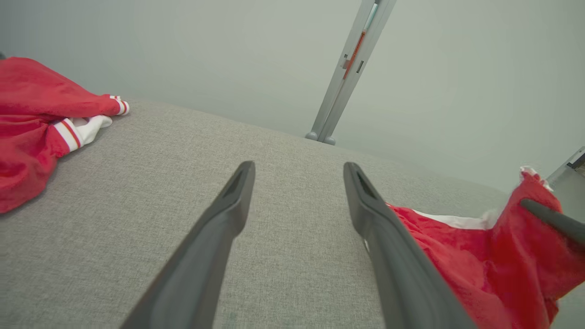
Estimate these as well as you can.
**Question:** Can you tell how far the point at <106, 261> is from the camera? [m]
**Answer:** The camera is 0.176 meters from the point at <106, 261>.

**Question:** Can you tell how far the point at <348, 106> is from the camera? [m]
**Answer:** The camera is 0.716 meters from the point at <348, 106>.

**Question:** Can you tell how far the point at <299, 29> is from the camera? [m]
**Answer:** The camera is 0.587 meters from the point at <299, 29>.

